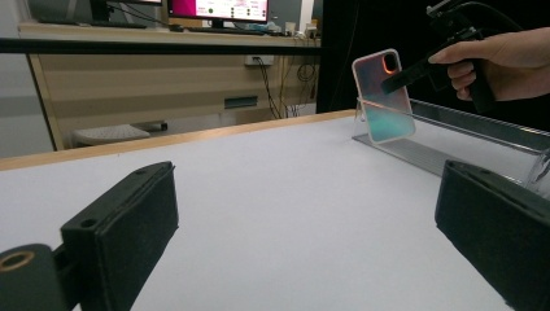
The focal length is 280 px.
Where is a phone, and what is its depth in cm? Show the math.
Position in the image: (387, 109)
Opposite edges: (372, 53), (393, 138)
Size in pixels = √((393 - 372)² + (138 - 53)²) = 88 px
True size ≈ 14.5 cm
Depth = focal length · true size / size in pixels = 280 · 14.5 / 88 = 46.1 cm
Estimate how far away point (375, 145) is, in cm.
46.7
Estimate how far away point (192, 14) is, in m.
1.625
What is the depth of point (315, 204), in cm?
30.4
